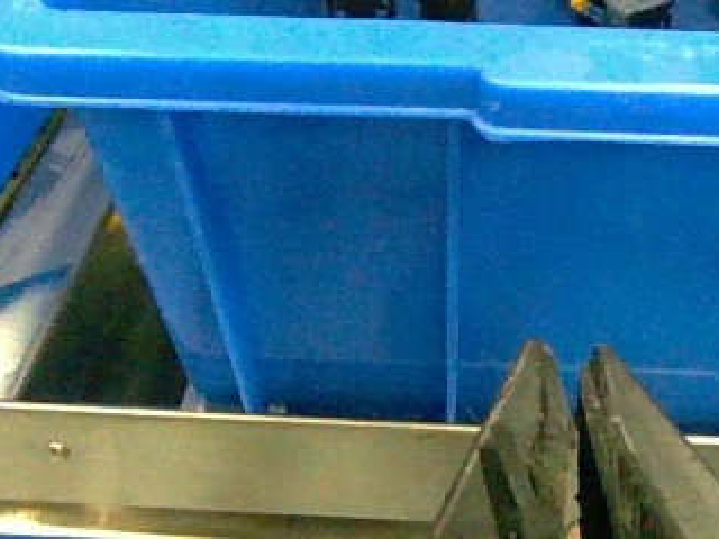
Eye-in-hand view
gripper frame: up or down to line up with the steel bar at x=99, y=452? down
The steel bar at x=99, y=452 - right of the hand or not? no
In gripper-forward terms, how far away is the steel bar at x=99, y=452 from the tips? 12.9 cm
